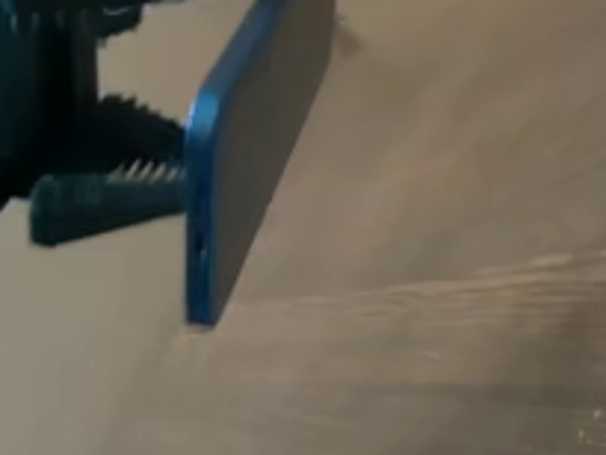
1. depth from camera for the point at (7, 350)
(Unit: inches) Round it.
38
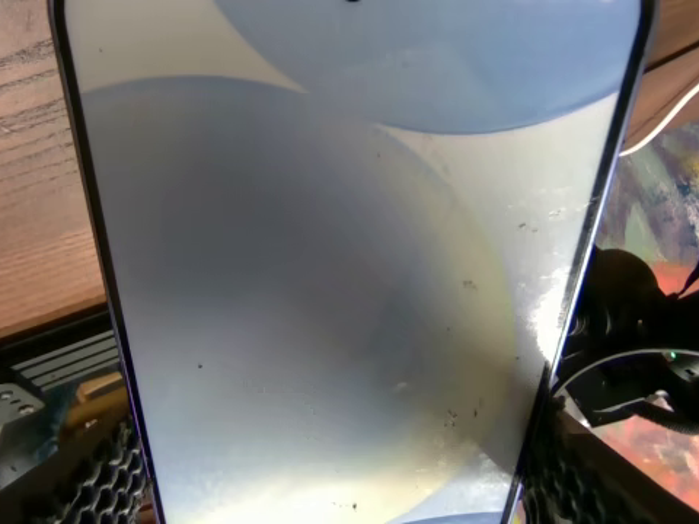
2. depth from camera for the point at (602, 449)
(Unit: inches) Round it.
3
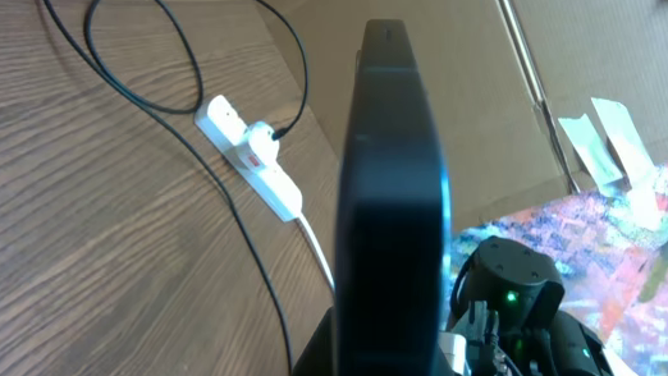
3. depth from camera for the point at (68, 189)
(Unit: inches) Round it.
14
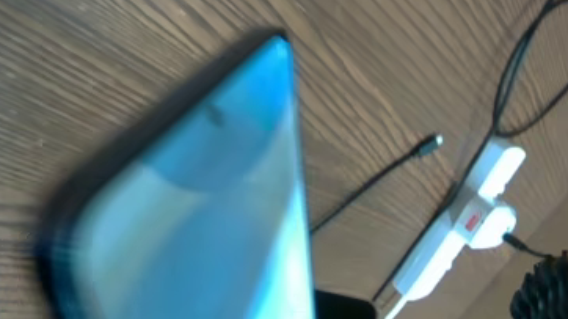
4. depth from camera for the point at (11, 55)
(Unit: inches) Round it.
8
